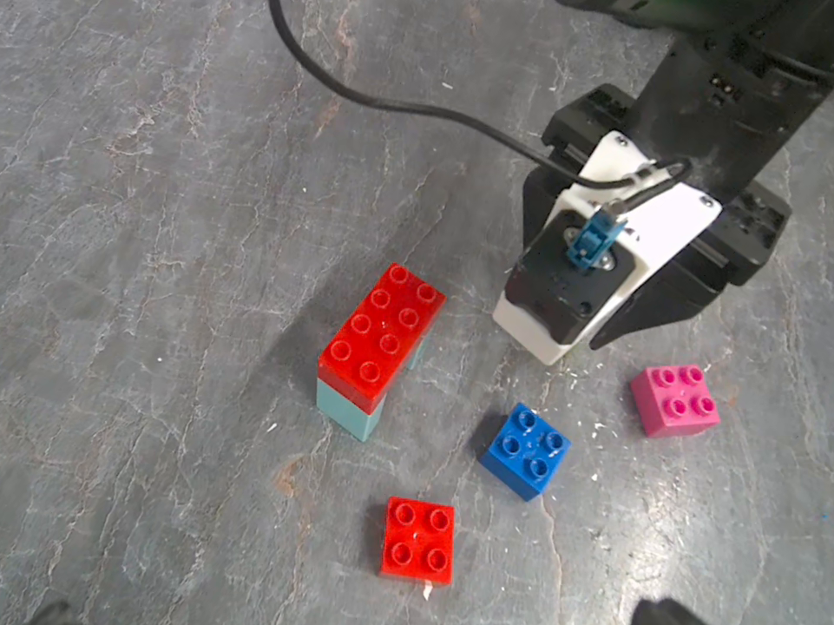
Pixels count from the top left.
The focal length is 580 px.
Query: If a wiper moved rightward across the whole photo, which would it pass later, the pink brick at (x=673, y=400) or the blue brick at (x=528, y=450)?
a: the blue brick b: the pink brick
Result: b
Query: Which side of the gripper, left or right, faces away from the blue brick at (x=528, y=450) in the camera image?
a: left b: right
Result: a
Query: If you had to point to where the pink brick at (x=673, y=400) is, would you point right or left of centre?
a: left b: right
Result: b
